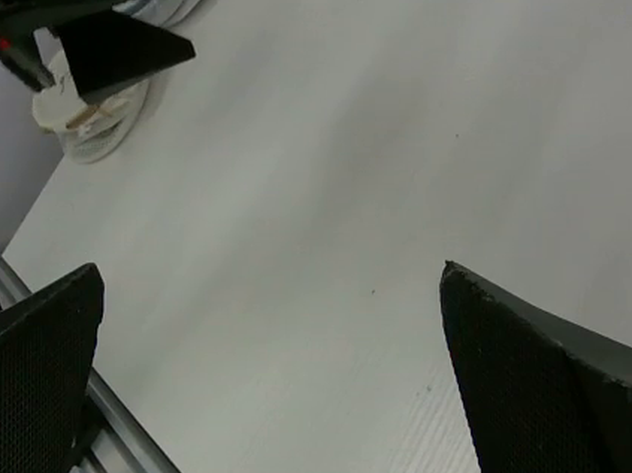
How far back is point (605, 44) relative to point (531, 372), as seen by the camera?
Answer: Looks like 0.317 metres.
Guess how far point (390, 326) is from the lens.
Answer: 0.430 metres from the camera.
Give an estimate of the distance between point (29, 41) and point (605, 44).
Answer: Looks like 0.379 metres.
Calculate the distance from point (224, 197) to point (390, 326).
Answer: They're about 0.228 metres apart.
